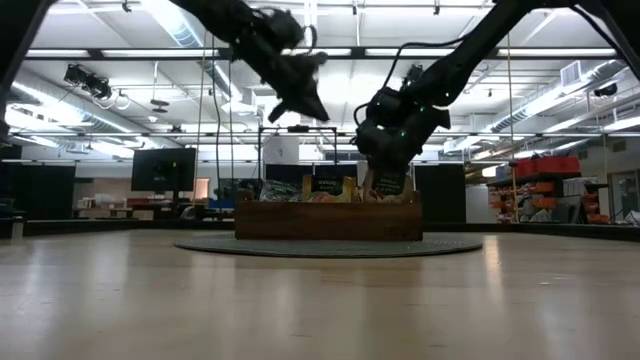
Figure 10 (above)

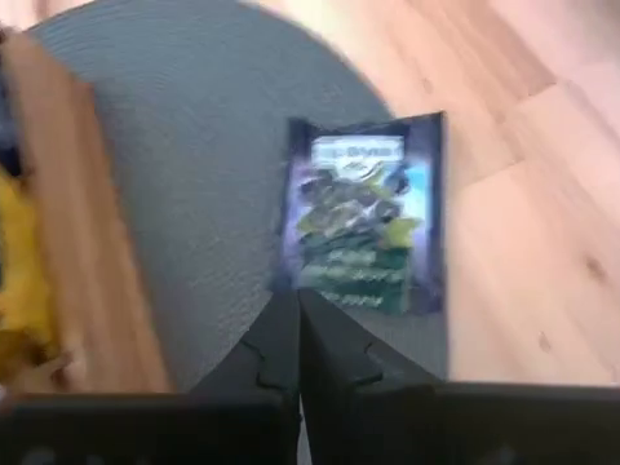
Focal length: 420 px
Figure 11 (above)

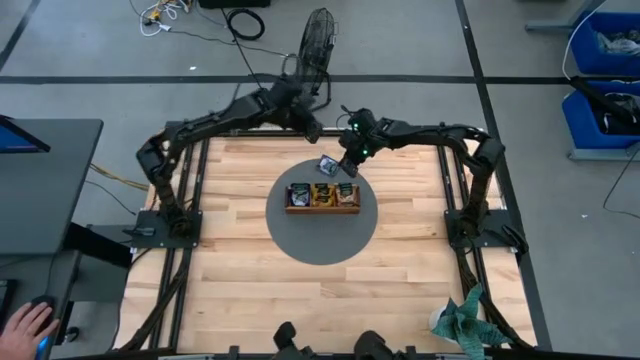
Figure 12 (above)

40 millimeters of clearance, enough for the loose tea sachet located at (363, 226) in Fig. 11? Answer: Nope.
